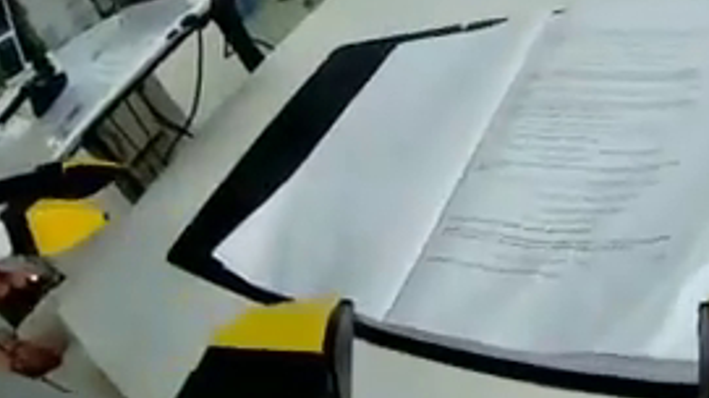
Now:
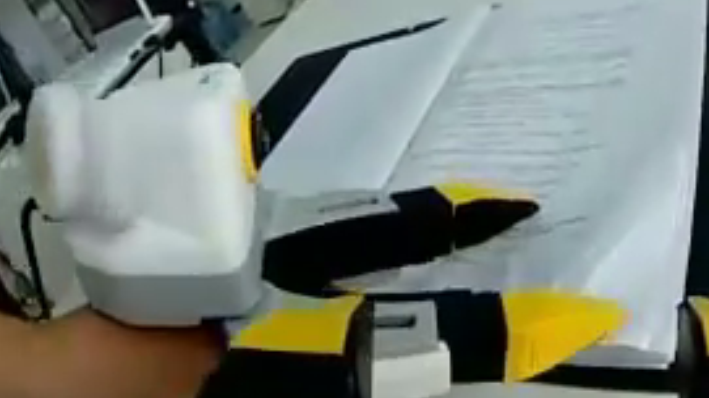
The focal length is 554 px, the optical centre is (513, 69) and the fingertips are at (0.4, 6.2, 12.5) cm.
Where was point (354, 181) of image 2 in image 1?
[419, 187]
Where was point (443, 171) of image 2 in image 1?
[514, 183]
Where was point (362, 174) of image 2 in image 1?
[426, 179]
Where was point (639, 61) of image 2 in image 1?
out of view
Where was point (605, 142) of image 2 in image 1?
[680, 163]
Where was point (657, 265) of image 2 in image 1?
out of view
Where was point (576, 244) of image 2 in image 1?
[662, 263]
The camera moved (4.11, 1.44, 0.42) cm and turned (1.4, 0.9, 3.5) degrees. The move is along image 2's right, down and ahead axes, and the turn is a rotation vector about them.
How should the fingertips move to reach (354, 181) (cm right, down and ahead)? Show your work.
In image 1: (419, 187)
Lens distortion: too large to triangulate
Depth ~ 35.1 cm
Right of the camera ~ -10.6 cm
Down from the camera ~ 7.4 cm
Offset = (right, down, depth) - fingertips = (-10.6, 7.4, 35.1) - (0.4, 6.2, 12.5) = (-11.0, 1.2, 22.6) cm
Between the fingers? no
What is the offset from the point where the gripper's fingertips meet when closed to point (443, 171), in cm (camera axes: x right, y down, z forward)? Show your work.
In image 1: (514, 183)
Lens distortion: small
Corrected for the turn = (514, 183) rotated by (-1.4, -0.9, -3.5) degrees = (513, 197)
Disparity in x = 513 - 443 = 70 px
Pixels from centre = 513 - 513 = 0 px
Depth = (focal length * move right - pixels from centre * move ahead) / disparity = (554 * 4.11 - 0 * 0.42) / 70 = (2276.94 - 0) / 70 = 2276.94 / 70 = 32.5 cm
Right of the camera = (x - centre x) * depth / focal length = (443 - 513) * 32.5 / 554 = -4.1 cm
Down from the camera = (y - centre y) * depth / focal length = (171 - 69) * 32.5 / 554 = 6.0 cm
Offset = (right, down, depth) - fingertips = (-4.1, 6.0, 32.5) - (0.4, 6.2, 12.5) = (-4.5, -0.2, 20.0) cm
Between the fingers? no
